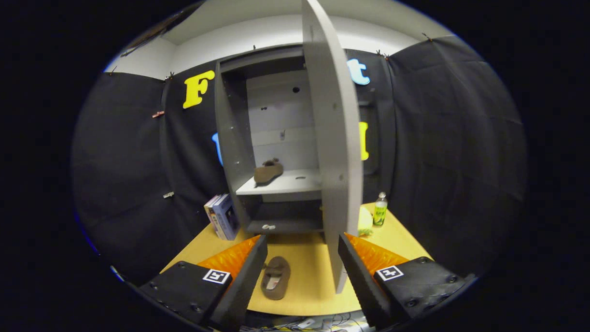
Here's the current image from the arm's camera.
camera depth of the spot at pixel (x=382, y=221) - 0.594 metres
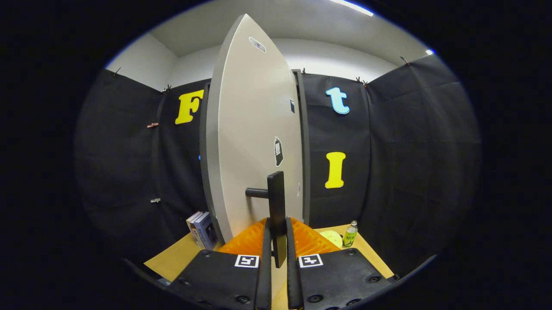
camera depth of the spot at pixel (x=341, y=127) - 0.765 metres
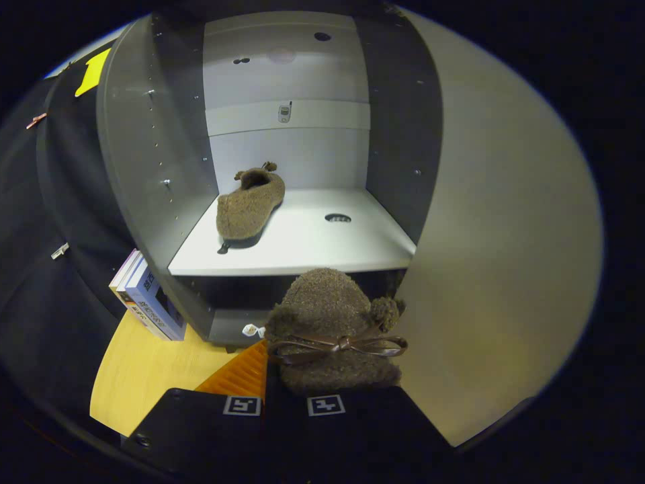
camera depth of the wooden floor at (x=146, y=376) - 0.282 metres
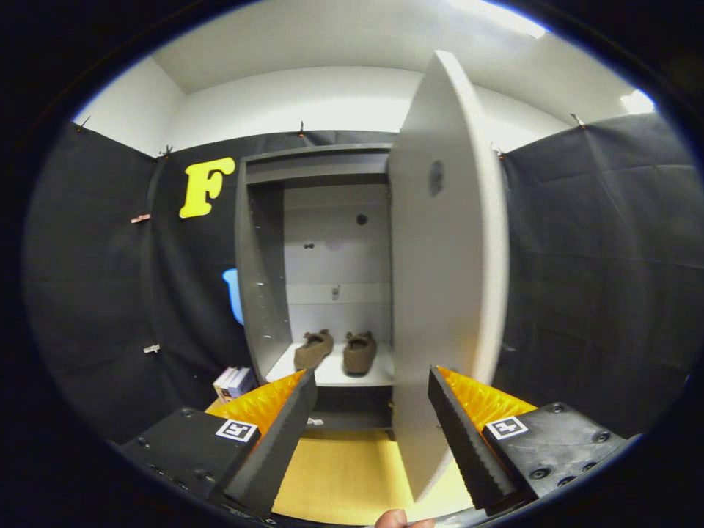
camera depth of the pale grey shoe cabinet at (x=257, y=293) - 0.566 metres
